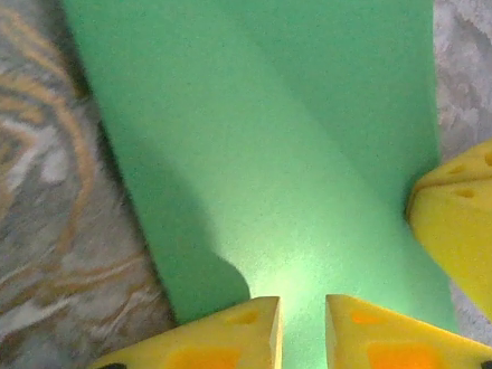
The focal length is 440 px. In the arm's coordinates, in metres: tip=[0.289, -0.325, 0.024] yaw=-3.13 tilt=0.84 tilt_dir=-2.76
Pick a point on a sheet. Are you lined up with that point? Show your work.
Sheet: at (268, 87)
Where the gripper would land if lowered straight down: (275, 306)
Gap right in the picture ≈ -0.003 m
Gap up in the picture ≈ 0.049 m
Picture right, in the arm's axes = (cos(yaw), sin(yaw)) = (cos(-3.13), sin(-3.13)) = (-1.000, -0.012)
Picture up, in the arm's axes = (-sin(yaw), cos(yaw)) = (0.012, -1.000)
Move = gap right × picture right + gap up × picture up = -0.003 × (-1.000, -0.012) + 0.049 × (0.012, -1.000) = (0.004, -0.049) m
Goal = tip + move = (0.289, -0.325) + (0.004, -0.049) = (0.293, -0.374) m
Distance to move = √(0.004² + (-0.049)²) = 0.049 m
Lined up (within 0.02 m)? 0.049 ≥ 0.02, so no
